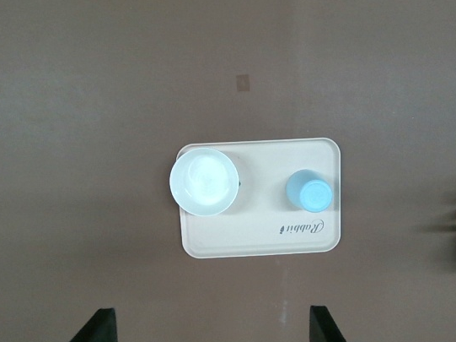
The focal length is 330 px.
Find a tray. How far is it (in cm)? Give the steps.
Position in the image: (261, 224)
Endpoints: (258, 141), (263, 254)
Apparent span = sqrt((263 - 258)**2 + (254 - 141)**2) = 113 px
Real span ~ 21.9 cm
Depth = focal length * real span / apparent span = 330 * 21.9 / 113 = 64.0 cm
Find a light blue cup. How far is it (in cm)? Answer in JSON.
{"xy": [310, 193], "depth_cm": 54.0}
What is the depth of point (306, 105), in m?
0.601
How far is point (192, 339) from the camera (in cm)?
66.5
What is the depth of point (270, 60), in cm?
58.8
